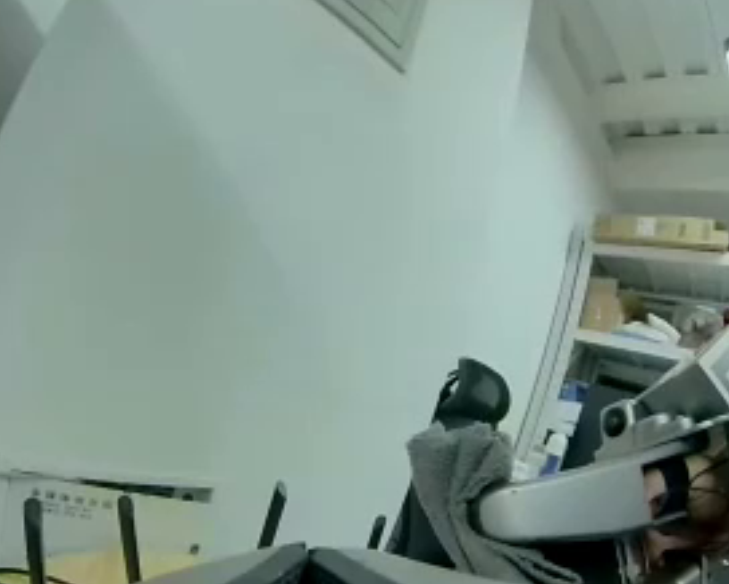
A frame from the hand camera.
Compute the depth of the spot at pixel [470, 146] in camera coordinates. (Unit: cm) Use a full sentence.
Relative to the camera, the spot at pixel [470, 146] sits at a depth of 92 centimetres.
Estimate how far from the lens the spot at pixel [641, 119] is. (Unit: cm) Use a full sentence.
The depth of the spot at pixel [641, 119] is 207 centimetres.
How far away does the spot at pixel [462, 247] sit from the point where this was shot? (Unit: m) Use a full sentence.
The spot at pixel [462, 247] has a depth from the camera of 0.92 metres.
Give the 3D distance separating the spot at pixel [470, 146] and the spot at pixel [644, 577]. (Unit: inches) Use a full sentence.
The distance separating the spot at pixel [470, 146] and the spot at pixel [644, 577] is roughly 36 inches.
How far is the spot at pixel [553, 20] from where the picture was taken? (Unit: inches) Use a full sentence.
The range from the camera to the spot at pixel [553, 20] is 68 inches.
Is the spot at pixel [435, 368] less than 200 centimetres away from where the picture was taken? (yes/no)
yes
